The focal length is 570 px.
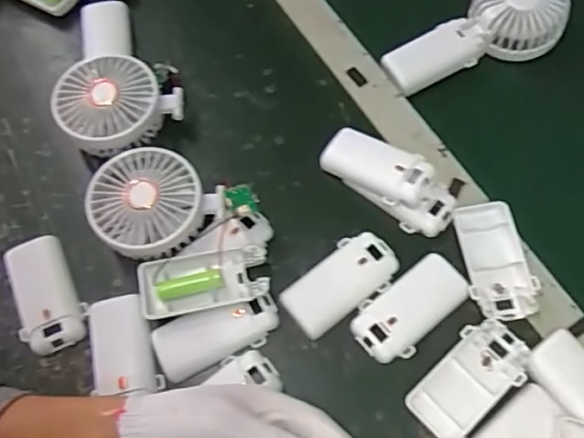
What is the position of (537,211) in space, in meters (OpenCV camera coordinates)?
(0.254, -0.008, 0.586)

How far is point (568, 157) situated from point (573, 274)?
4.75 inches

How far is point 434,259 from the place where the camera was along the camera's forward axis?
0.453 meters

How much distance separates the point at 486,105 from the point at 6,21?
495 millimetres

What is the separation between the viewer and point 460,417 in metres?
0.401

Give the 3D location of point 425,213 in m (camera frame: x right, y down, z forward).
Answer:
(0.109, -0.004, 0.463)

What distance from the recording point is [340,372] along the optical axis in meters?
0.422

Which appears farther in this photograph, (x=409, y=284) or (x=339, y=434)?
(x=409, y=284)

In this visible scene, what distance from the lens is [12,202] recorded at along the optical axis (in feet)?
1.649

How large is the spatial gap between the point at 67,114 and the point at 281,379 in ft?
0.934

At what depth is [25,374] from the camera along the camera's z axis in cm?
43.8

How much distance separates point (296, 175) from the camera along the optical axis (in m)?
0.496

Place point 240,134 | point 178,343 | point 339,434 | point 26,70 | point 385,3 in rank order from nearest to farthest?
point 339,434 → point 178,343 → point 240,134 → point 26,70 → point 385,3

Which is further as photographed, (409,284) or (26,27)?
(26,27)

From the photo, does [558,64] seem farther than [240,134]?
Yes

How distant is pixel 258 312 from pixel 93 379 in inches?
5.37

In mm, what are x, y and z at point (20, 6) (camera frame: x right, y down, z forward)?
(-280, -219, 600)

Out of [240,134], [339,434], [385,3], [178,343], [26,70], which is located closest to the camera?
[339,434]

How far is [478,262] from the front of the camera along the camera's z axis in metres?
0.455

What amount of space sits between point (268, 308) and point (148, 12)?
13.59 inches

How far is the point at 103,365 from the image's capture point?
44.3cm

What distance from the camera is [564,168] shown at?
58.6 cm

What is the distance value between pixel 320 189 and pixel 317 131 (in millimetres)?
55
